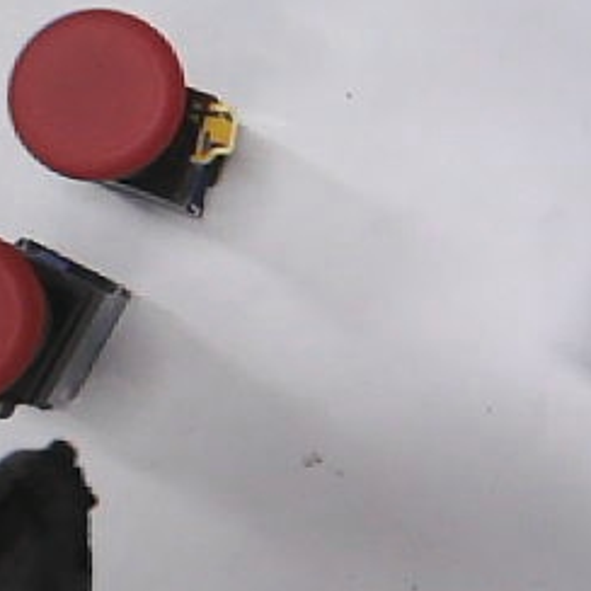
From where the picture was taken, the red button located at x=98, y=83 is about 25.9 cm away.
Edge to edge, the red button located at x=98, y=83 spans 3.8 cm.
